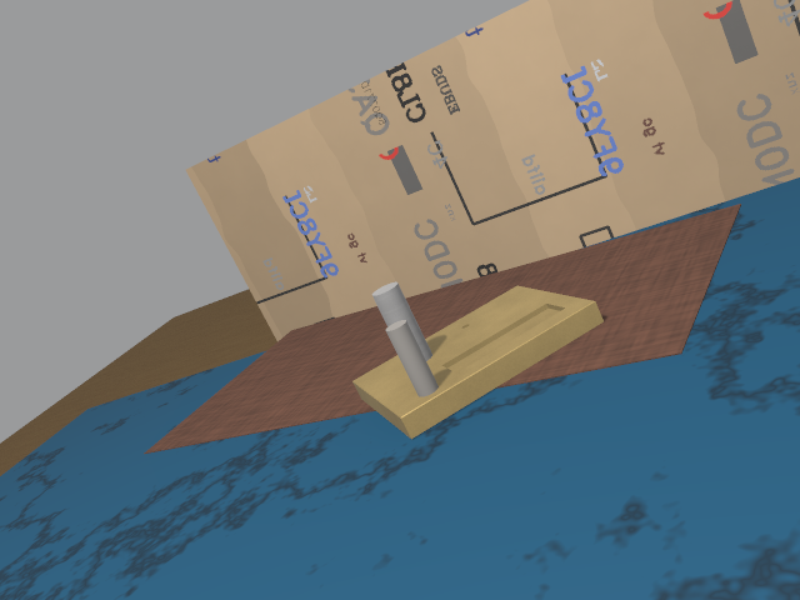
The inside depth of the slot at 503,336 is 0.003 m.
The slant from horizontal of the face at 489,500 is 0°.
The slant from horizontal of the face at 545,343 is 90°.
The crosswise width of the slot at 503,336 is 0.023 m.
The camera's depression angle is 14°.
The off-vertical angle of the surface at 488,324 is 90°.
